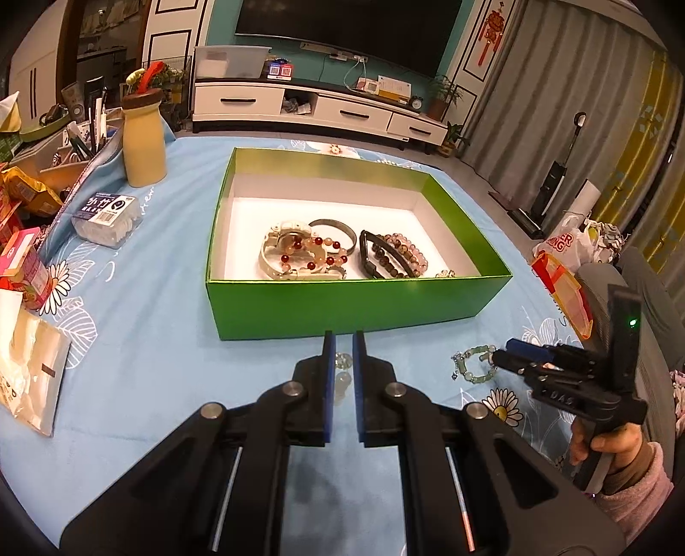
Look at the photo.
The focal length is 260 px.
Operator: what is the distance from camera to the point at <425, 368> minus the distance to the point at <293, 442>
Report lengths in m. No need to be exact. Number only.
Robot: 0.15
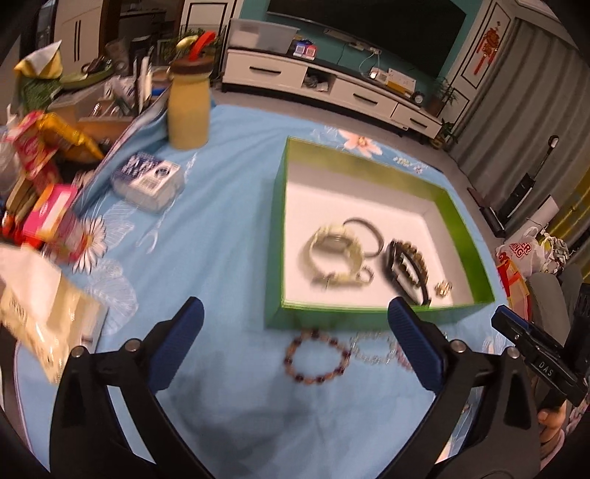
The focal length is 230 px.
Operator: what is the distance from camera to the point at <436, 189> minus the distance to the point at <228, 244>
Report lengths in m. No need to be exact. Number only.
Robot: 0.08
